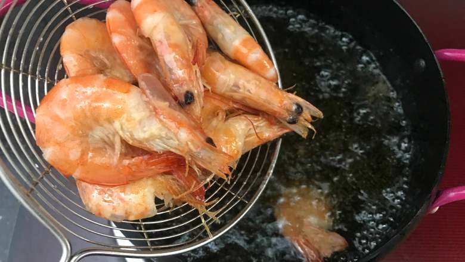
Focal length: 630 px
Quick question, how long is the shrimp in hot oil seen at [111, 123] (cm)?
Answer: 9.5 cm.
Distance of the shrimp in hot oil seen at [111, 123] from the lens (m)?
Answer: 0.301 m.
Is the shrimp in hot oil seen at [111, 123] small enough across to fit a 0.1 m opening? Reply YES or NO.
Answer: YES.
